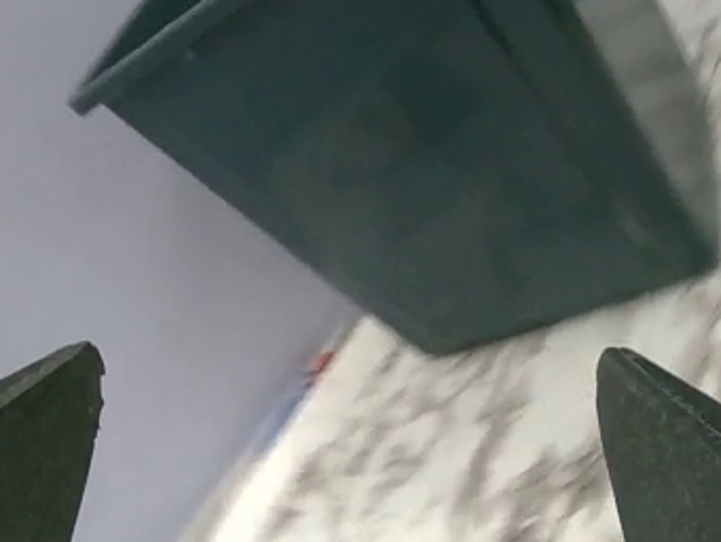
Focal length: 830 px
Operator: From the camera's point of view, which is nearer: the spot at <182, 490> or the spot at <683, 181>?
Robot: spot at <683, 181>
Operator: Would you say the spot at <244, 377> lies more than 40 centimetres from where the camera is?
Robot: yes
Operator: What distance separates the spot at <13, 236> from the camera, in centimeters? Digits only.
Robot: 66.4
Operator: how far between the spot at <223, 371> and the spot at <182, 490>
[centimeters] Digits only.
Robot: 11.5
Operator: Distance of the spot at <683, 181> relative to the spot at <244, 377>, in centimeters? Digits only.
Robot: 44.1
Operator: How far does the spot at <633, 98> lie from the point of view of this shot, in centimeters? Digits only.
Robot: 48.3
